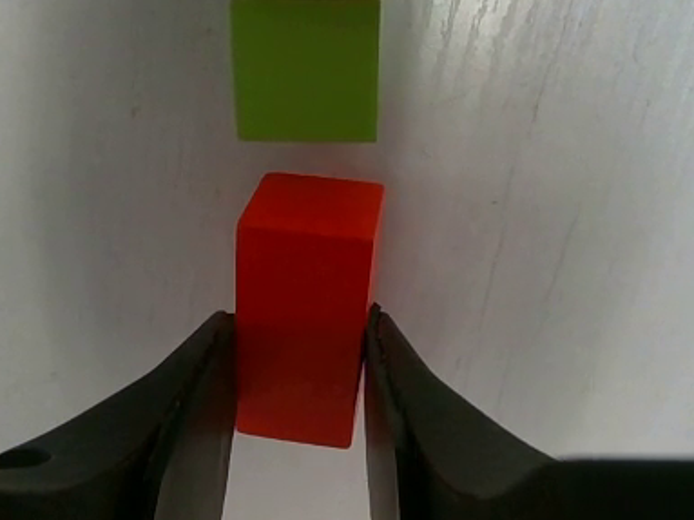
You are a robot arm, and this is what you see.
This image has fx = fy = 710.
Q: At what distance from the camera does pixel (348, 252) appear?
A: 4.9 in
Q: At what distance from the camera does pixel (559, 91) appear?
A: 5.7 in
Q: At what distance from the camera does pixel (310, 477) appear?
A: 7.7 in
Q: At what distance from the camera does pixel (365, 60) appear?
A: 4.7 in
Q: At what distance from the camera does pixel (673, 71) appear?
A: 5.6 in
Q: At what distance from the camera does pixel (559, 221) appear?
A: 6.2 in
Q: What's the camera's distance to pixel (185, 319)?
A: 6.8 in
